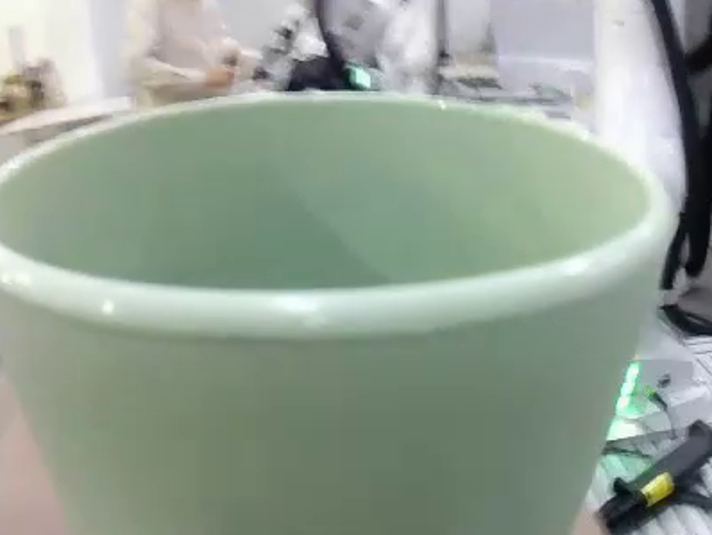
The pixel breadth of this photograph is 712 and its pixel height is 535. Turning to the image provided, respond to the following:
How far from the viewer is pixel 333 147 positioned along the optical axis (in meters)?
0.11

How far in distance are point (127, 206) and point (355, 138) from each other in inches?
1.57

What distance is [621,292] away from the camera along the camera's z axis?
0.173 ft

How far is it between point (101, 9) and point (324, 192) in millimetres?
4784

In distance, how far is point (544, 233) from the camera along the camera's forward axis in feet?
0.31

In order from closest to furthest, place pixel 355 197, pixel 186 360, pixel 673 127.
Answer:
pixel 186 360 → pixel 355 197 → pixel 673 127

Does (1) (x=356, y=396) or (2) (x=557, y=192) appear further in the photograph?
(2) (x=557, y=192)

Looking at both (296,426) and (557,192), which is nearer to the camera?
(296,426)

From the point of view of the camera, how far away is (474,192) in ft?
0.34

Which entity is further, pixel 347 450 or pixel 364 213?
pixel 364 213

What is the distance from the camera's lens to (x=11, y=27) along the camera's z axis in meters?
3.79

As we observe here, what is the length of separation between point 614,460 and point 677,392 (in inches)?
7.08

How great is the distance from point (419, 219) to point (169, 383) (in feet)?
0.24

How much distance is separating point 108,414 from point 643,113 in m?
0.72

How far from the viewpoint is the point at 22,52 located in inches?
151.94

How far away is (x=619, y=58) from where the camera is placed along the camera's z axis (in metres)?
0.67

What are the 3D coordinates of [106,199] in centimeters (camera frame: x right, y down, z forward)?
(-3.7, -1.1, 9.1)

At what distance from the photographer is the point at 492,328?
4.7 centimetres

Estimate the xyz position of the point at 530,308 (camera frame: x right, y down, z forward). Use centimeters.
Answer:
(1.3, 0.3, 4.8)

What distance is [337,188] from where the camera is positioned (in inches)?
4.48

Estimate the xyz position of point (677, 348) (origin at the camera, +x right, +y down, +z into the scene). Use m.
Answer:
(0.457, 0.104, 0.843)

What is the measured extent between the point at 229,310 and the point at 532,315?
0.02m

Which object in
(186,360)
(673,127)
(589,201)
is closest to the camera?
(186,360)
